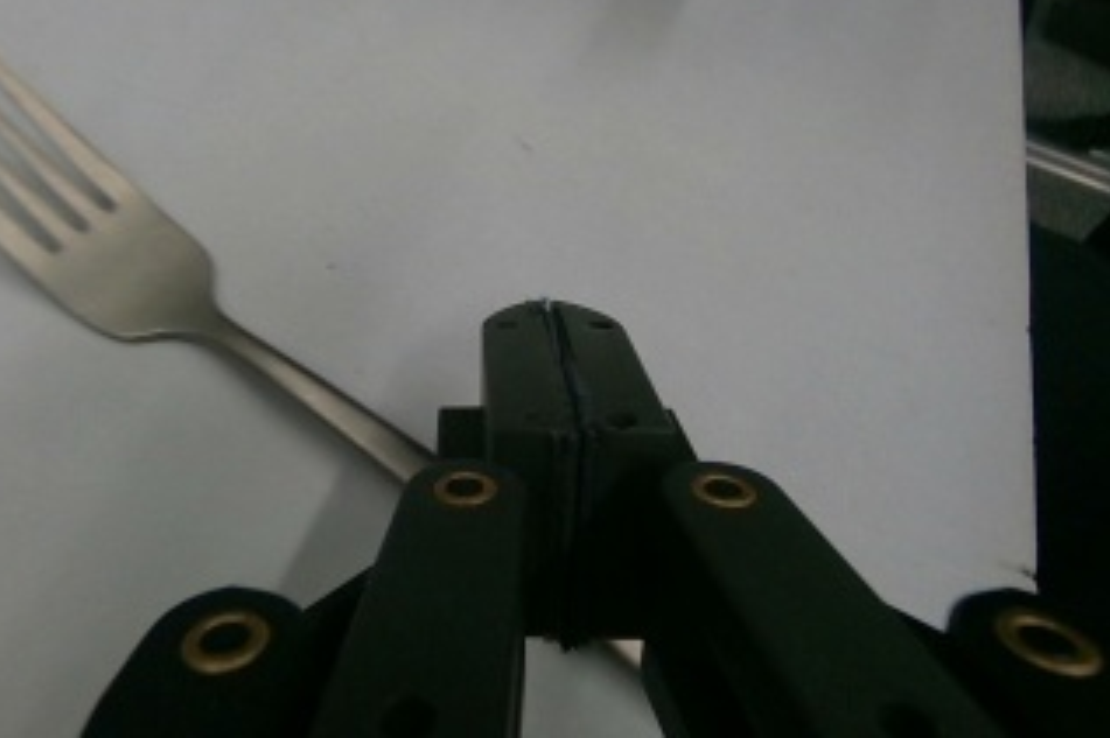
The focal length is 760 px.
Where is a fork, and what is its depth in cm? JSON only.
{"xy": [75, 222], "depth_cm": 13.2}
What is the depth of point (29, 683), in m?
0.100
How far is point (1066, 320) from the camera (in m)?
0.246
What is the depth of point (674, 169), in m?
0.160
